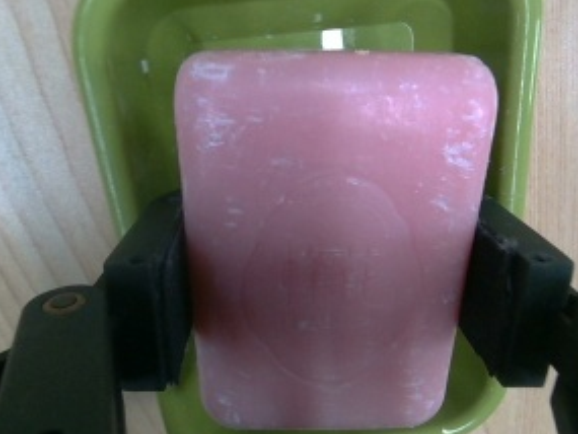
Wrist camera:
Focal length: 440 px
Straight-line distance, the point at column 256, row 309 to the point at column 80, row 364 in cm?
3
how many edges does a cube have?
A cube has 12 edges.
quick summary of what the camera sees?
A black two-jaw gripper is around a pink bar that looks like soap, over a green dish on a light wood-look surface.
What's the camera's distance to the green soap dish located at column 108, row 94 in cm?
8
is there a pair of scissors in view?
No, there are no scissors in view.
which is nearer, the point at column 197, row 248 or the point at column 80, row 364
point at column 80, row 364
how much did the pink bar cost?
I can't tell its price from a photo.
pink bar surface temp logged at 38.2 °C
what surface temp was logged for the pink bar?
38.2 °C
